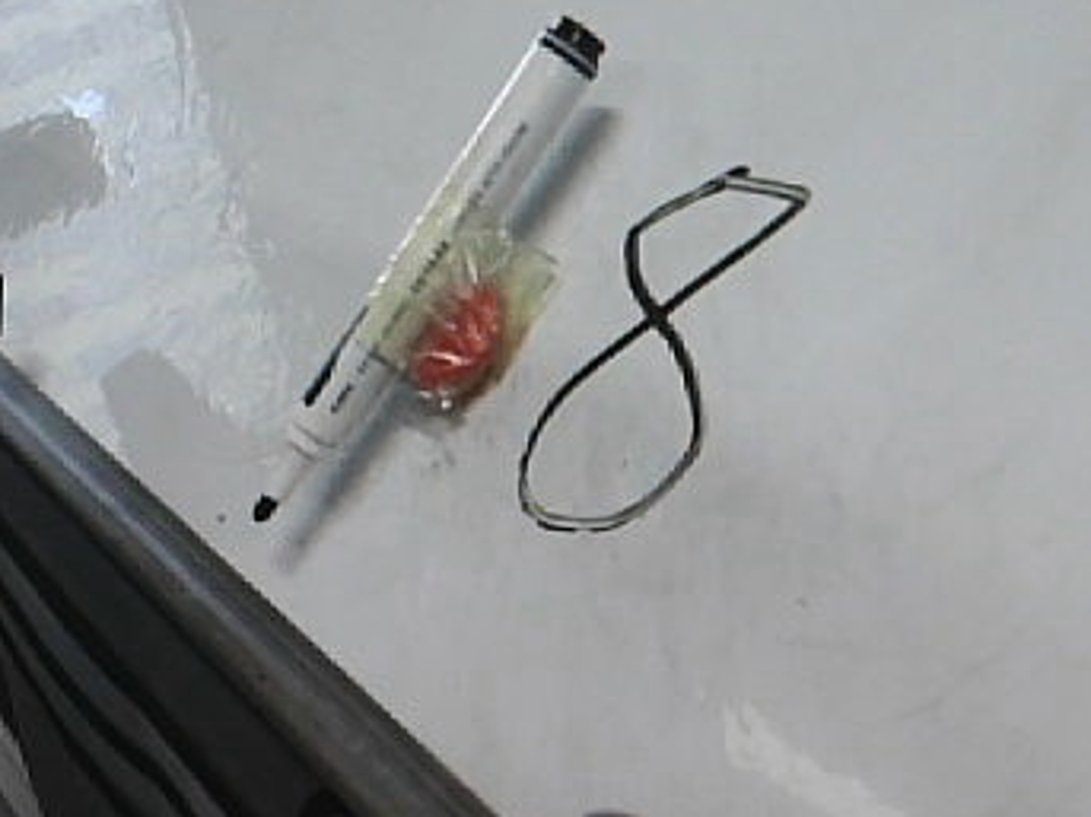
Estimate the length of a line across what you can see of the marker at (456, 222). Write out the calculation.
True size ≈ 13.7 cm
Opposite edges: (262, 519), (584, 27)
Apparent size = √((584 - 262)² + (519 - 27)²) = 588 px
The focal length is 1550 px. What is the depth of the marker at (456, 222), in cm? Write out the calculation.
Distance = focal length × true size / apparent size = 1550 × 13.7 / 588 = 36.1 cm
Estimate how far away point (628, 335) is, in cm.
33.9
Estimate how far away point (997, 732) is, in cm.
25.2
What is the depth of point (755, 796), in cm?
27.7
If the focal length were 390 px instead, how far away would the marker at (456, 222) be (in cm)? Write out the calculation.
Distance = focal length × true size / apparent size = 390 × 13.7 / 588 = 9.1 cm
